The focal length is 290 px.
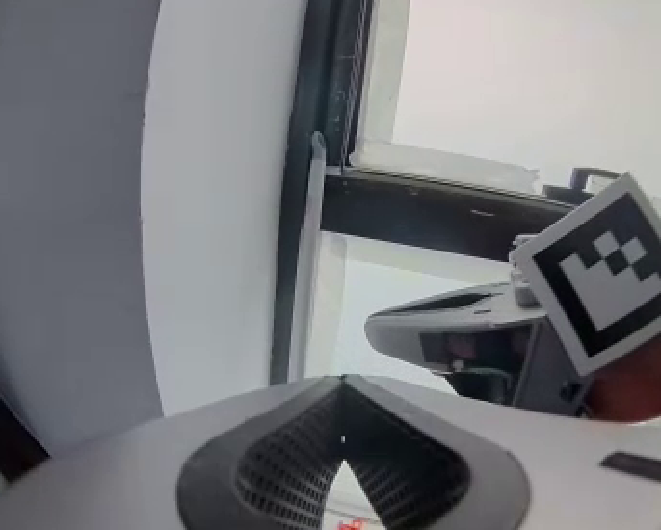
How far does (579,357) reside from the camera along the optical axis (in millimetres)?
106

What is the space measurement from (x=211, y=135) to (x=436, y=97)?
0.380 meters

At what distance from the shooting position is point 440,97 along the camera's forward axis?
0.419 m

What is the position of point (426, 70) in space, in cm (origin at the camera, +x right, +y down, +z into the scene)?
(16.4, -32.5, 40.9)

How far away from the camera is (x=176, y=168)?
0.205 meters

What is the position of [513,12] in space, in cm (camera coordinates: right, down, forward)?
(31.4, -41.9, 33.2)

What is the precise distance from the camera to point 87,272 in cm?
22.3

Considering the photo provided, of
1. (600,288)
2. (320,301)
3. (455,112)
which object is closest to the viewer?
(600,288)

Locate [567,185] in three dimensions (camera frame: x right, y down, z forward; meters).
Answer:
(0.397, -0.122, 0.393)

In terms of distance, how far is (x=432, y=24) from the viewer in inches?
14.89

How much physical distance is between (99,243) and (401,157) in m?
0.445

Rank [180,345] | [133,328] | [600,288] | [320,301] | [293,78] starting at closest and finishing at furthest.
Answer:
[600,288], [133,328], [180,345], [293,78], [320,301]

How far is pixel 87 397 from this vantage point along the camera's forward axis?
29.9 cm

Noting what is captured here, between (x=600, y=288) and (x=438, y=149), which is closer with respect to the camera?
(x=600, y=288)

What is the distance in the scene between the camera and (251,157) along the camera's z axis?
0.310 metres

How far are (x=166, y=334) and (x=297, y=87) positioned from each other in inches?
13.75

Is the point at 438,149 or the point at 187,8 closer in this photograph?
the point at 187,8

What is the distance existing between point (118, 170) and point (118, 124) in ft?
0.112

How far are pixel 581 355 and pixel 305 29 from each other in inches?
18.28

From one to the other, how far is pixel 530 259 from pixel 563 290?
20 millimetres

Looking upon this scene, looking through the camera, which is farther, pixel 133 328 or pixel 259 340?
pixel 259 340

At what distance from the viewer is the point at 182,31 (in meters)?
0.161

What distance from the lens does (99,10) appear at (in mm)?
145
